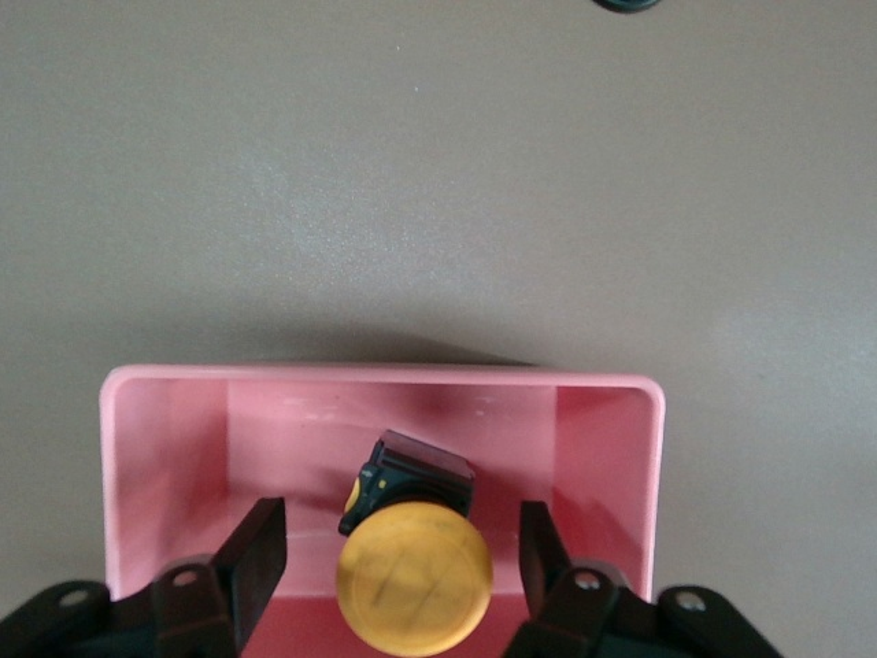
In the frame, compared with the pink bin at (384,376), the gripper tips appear lower.
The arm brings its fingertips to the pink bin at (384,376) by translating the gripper 0 inches left, 2 inches up and 1 inch back.
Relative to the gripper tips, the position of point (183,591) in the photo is lower.
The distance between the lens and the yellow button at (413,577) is 5 inches.
